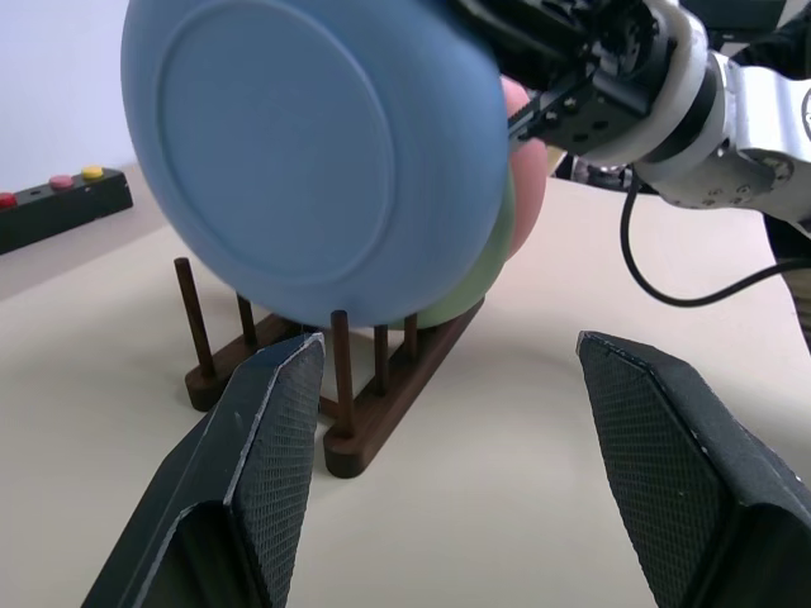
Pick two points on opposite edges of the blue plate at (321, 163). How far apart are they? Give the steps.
True size ≈ 16.8 cm
Opposite edges: (141, 163), (507, 163)
Size in the image = 507 − 141 = 366 px
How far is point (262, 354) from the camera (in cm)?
8.7
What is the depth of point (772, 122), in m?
0.221
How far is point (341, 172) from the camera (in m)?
0.199
